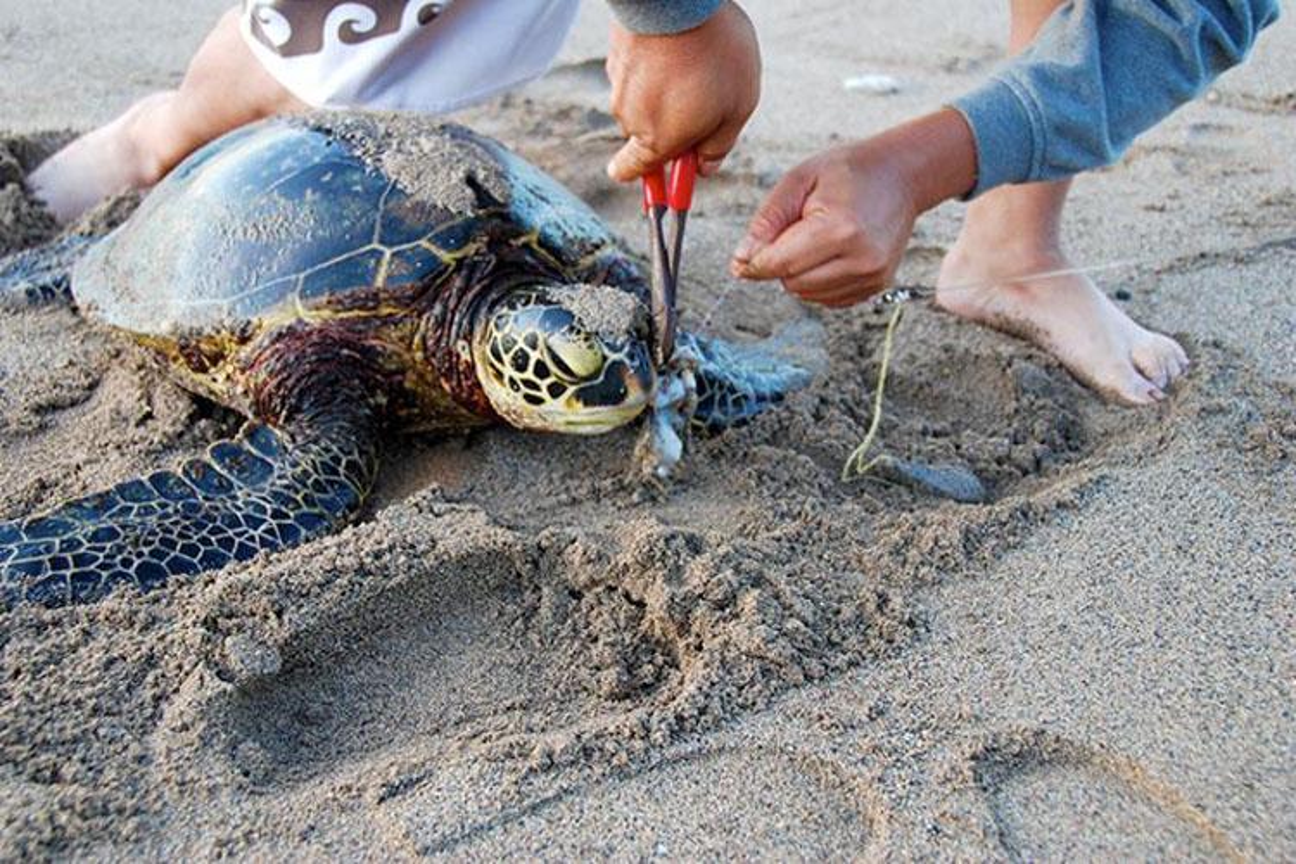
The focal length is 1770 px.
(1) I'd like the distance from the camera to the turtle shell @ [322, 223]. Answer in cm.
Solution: 138.7 cm
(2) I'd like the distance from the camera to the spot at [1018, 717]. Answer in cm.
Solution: 107.7 cm
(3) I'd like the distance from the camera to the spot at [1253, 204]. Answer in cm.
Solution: 176.6 cm
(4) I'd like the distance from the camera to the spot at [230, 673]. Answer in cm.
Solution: 109.3 cm
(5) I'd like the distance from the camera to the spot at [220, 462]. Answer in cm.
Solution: 131.5 cm
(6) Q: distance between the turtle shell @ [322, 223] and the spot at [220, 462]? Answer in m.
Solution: 0.209 m
